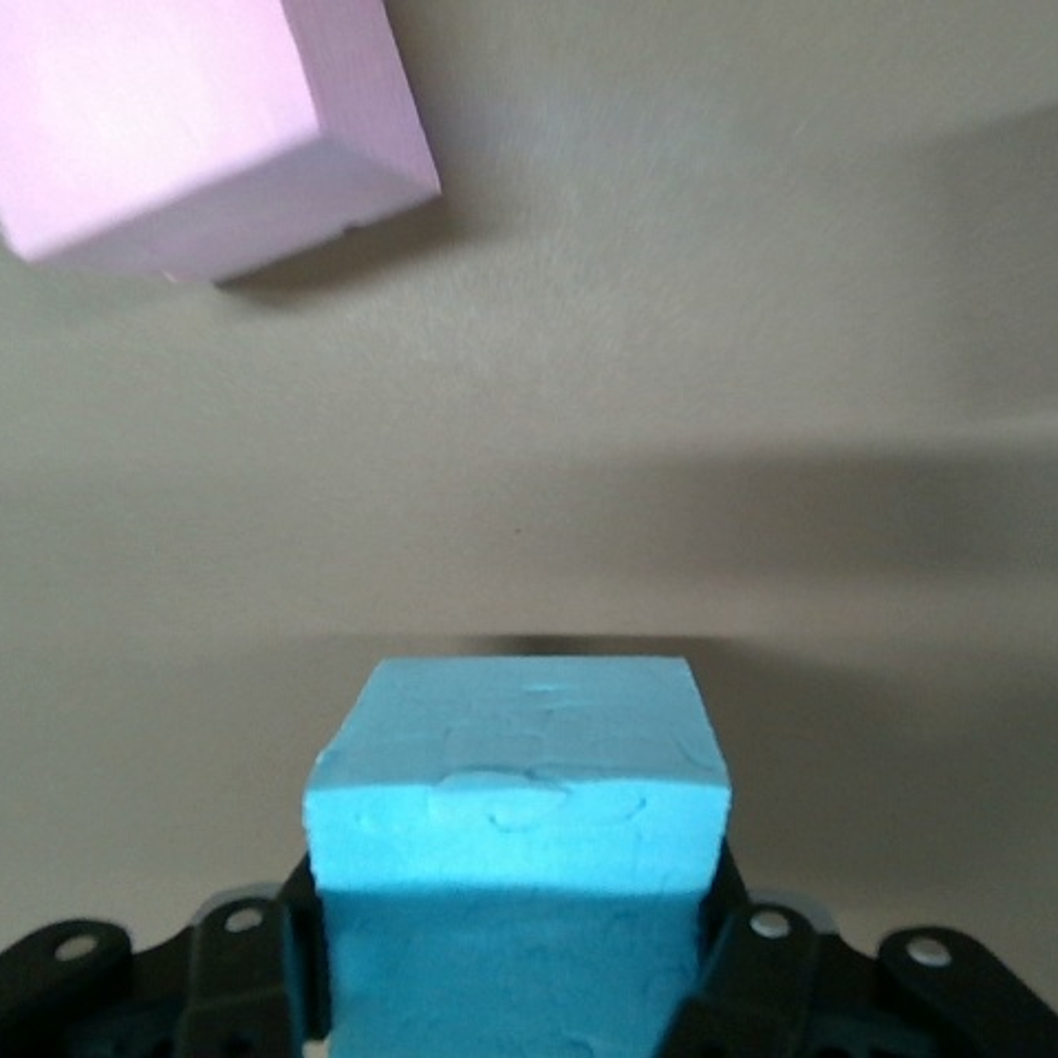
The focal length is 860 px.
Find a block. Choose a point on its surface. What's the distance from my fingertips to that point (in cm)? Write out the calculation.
Where the fingertips would meet: pixel (533, 843), depth ≈ 16.4 cm
Block: pixel (519, 814), depth ≈ 12.0 cm
Forward = object depth - fingertip depth = 12.0 - 16.4 = -4.4 cm
Right of the fingertips ≈ 0.1 cm
Down from the fingertips ≈ -2.0 cm
Total distance = √(forward² + right² + down²) = √((-4.4)² + 0.1² + (-2.0)²) = 4.8 cm
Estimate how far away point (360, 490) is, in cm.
22.2
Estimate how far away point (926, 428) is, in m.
0.196
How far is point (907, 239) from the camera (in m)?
0.189
